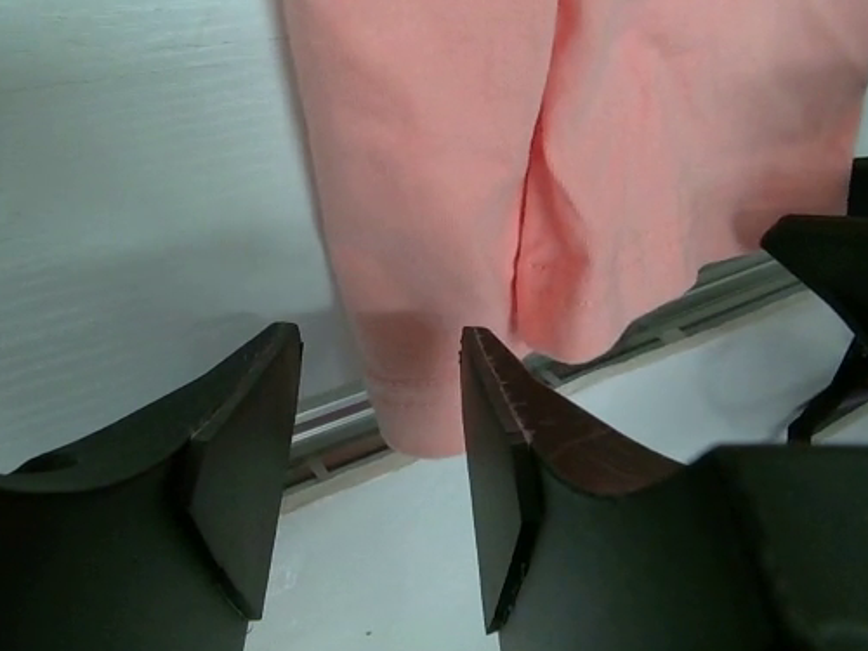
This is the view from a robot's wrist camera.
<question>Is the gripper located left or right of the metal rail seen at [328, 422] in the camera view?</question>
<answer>Right.</answer>
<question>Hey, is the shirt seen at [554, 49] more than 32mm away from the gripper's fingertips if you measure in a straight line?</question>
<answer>Yes.</answer>
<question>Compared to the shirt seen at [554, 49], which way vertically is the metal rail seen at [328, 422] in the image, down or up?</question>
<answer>Down.</answer>
